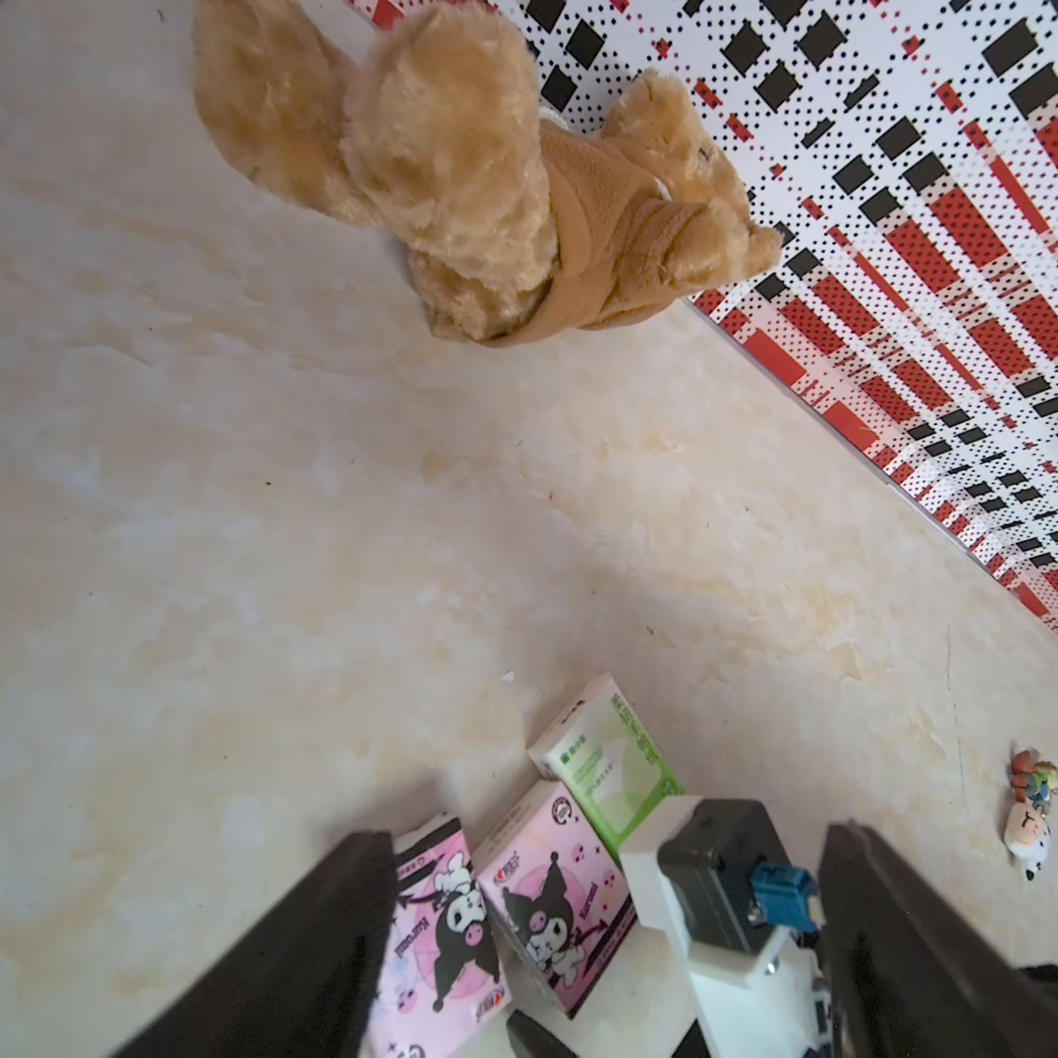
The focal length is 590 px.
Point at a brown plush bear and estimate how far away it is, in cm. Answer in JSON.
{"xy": [554, 229], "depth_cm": 27.4}
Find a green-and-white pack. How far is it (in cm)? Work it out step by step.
Pixel: (594, 751)
Endpoints: (575, 796), (648, 733)
Apparent span = √((648 - 575)² + (796 - 733)²) = 96 px
Physical span ≈ 4.9 cm
Distance = focal length × physical span / apparent span = 590 × 4.9 / 96 = 30.1 cm
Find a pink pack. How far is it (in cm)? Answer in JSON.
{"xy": [554, 883], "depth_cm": 26.5}
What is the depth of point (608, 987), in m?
0.293
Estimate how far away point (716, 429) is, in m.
0.469
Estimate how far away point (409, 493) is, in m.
0.305
